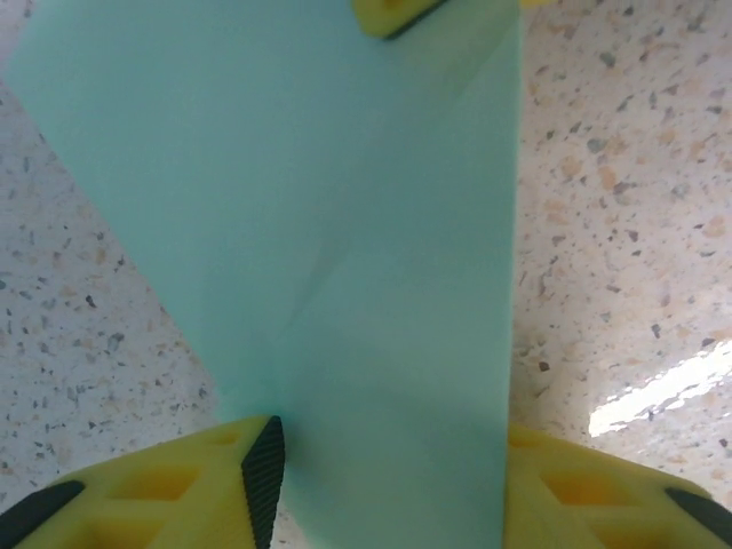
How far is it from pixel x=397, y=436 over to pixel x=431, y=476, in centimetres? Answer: About 1.1 cm
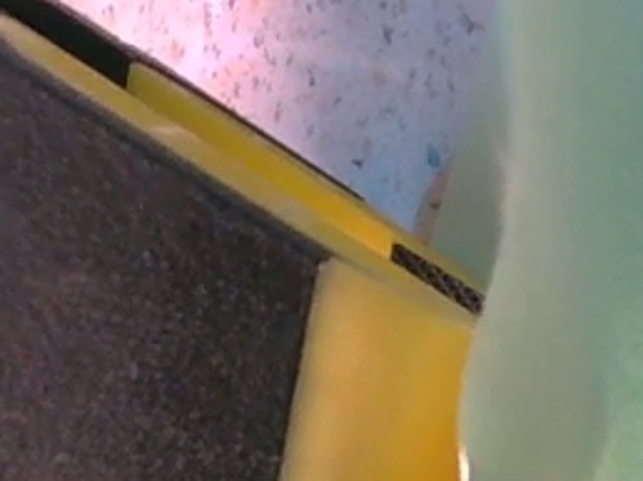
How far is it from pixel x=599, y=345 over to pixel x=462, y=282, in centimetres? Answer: About 2.4 cm
